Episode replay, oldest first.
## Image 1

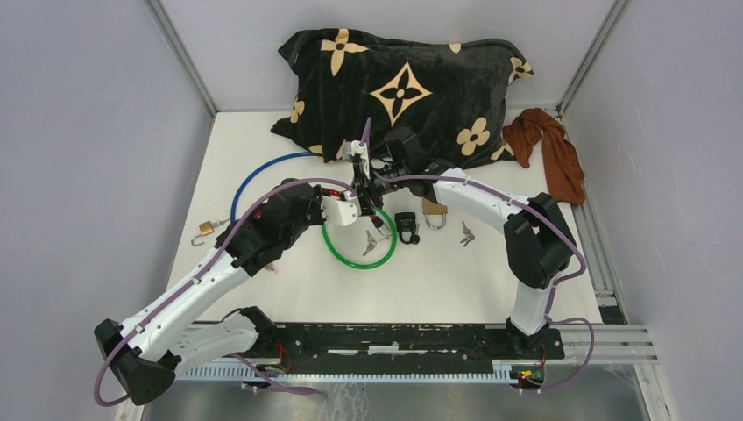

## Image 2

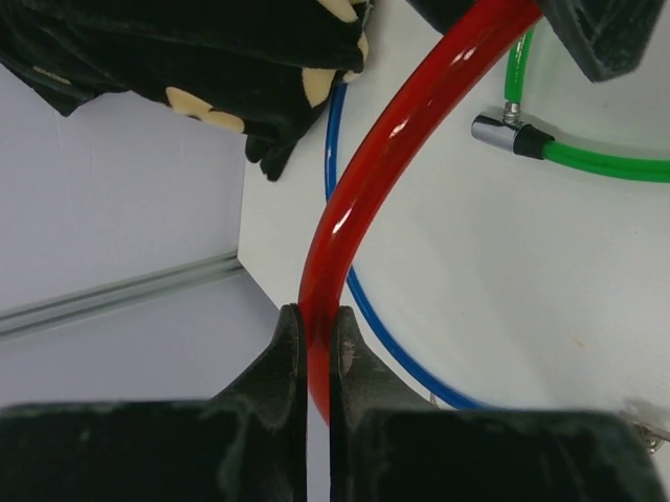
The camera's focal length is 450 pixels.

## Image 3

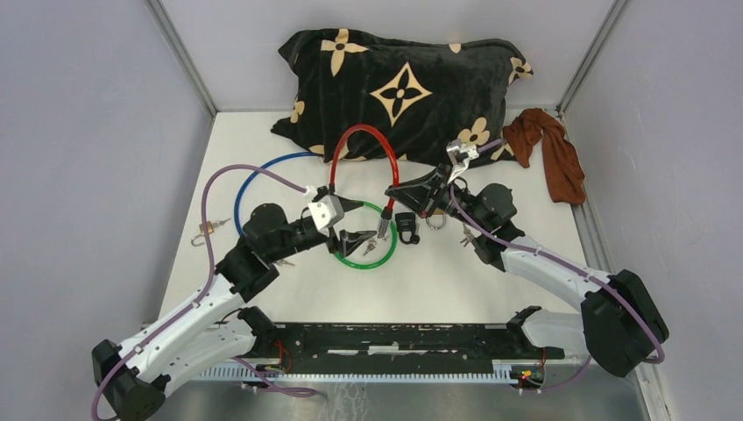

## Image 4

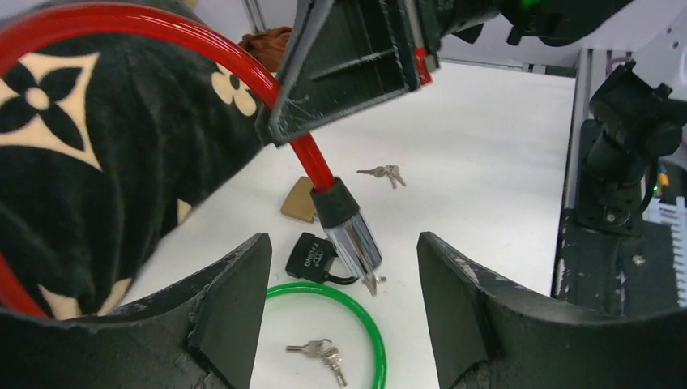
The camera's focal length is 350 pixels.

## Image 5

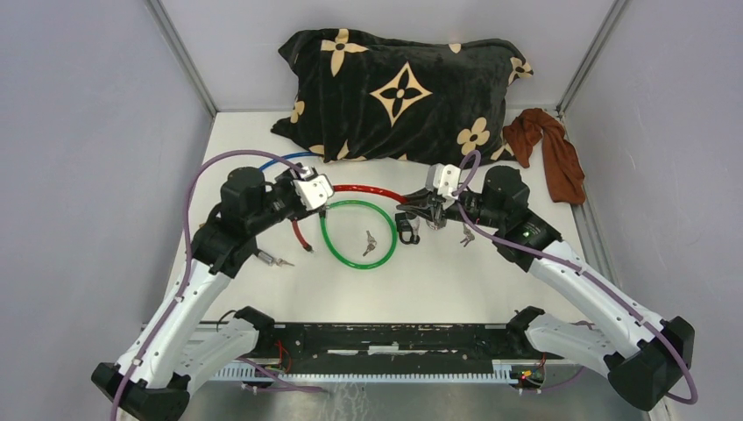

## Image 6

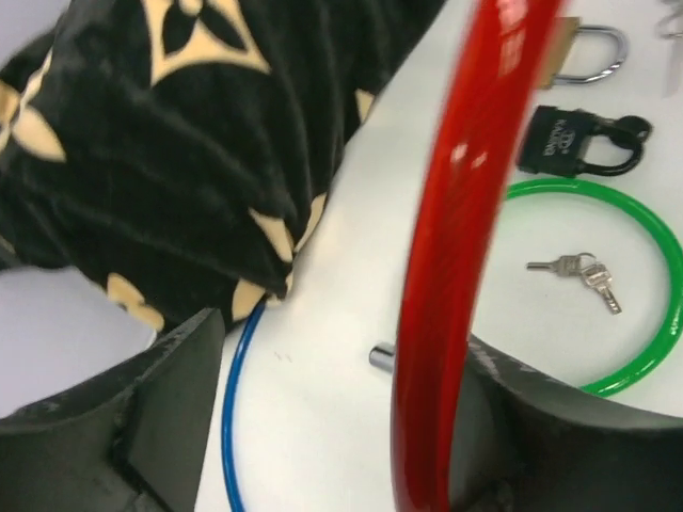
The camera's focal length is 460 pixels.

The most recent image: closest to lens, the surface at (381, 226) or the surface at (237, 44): surface at (237, 44)
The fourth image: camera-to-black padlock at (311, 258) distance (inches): 16.8
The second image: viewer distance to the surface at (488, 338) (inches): 15.6
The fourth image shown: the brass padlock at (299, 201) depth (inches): 19.7
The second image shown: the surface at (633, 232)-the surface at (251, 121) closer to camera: surface at (633, 232)
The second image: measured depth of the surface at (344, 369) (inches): 3.5
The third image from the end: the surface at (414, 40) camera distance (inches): 7.3
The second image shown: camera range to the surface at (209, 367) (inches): 24.9
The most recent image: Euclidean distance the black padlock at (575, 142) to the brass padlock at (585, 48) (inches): 4.1
